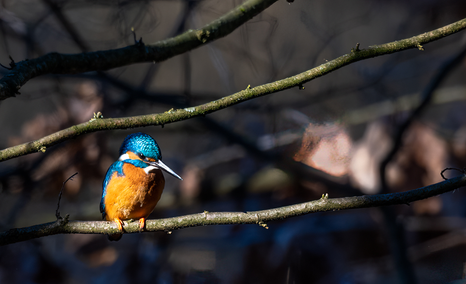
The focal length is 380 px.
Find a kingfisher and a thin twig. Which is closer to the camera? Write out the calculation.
Kingfisher: pixel (134, 183), depth ≈ 41.0 cm
Thin twig: pixel (60, 197), depth ≈ 34.1 cm
Depths: 34.1 < 41.0
Closer: thin twig
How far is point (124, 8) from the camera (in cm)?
59.8
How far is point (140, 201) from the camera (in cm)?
41.0
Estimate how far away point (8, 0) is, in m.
0.565
